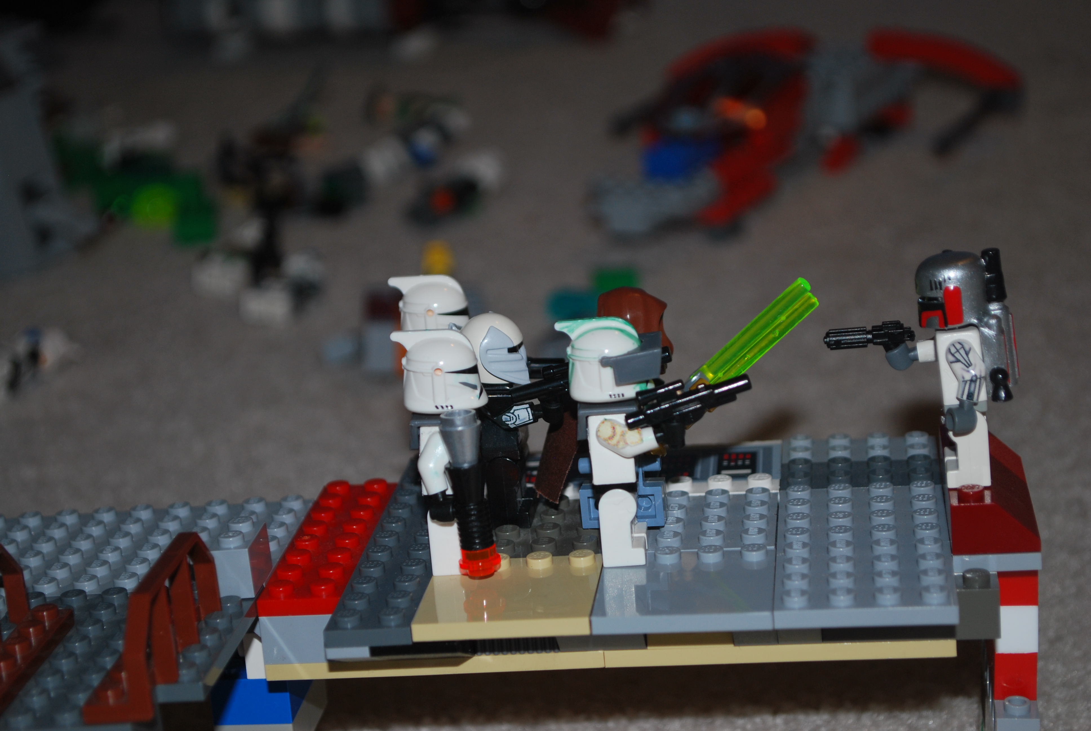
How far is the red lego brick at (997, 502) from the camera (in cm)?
47.4
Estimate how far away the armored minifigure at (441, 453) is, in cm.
46.4
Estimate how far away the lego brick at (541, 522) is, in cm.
48.4
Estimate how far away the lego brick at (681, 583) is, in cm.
46.5
